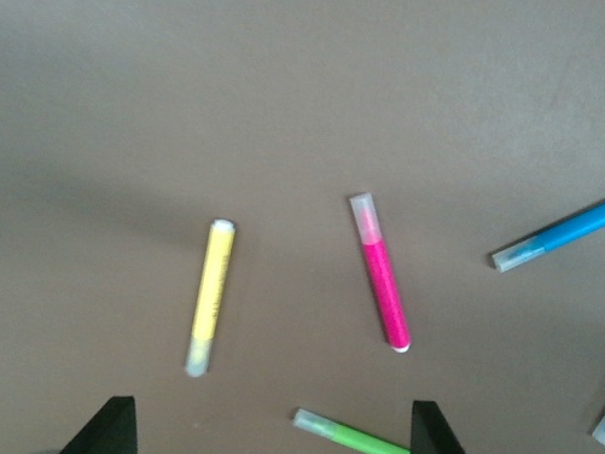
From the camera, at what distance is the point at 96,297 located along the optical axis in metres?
0.37

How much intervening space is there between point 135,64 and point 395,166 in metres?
0.19

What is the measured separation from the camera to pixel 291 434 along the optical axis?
406 millimetres

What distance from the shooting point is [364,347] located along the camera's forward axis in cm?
38.3

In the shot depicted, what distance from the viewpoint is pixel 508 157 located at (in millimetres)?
341

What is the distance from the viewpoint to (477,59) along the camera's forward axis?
1.058ft

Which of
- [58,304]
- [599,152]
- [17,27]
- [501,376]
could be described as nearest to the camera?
[17,27]

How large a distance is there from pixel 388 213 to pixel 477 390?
7.11 inches

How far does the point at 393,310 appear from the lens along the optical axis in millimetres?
363

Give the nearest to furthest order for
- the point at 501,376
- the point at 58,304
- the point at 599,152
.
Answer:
the point at 599,152, the point at 58,304, the point at 501,376

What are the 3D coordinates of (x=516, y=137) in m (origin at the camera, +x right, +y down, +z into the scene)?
(0.154, -0.064, 0.338)

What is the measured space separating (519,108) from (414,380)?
0.23 metres

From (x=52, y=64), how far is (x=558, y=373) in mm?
460

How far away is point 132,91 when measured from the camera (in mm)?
325

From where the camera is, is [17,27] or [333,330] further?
[333,330]

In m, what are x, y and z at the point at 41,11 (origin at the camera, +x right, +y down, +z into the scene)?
(-0.170, -0.140, 0.311)

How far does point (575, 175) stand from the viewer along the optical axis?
0.35m

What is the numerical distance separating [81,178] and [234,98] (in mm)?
126

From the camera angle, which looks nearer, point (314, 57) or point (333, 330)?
point (314, 57)

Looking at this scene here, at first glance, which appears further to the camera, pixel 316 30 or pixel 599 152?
pixel 599 152

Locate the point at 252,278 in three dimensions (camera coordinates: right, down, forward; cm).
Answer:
(-3.9, 4.0, 36.5)

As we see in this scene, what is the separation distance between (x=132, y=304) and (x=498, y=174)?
0.30 meters

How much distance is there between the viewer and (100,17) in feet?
1.02
